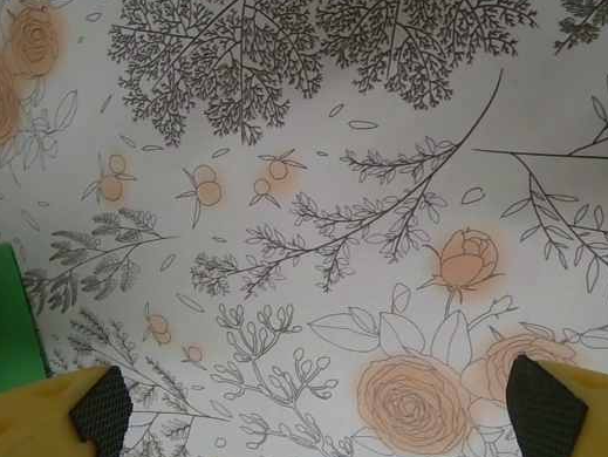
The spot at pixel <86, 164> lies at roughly 190 millimeters from the camera.
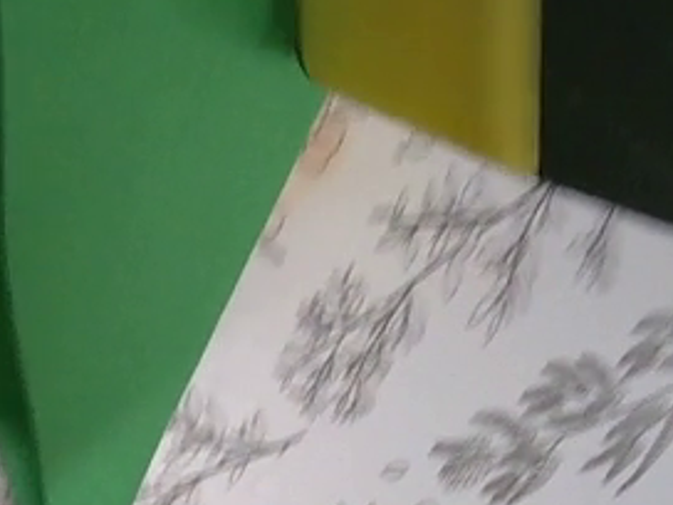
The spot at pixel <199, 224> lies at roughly 136 millimeters from the camera.
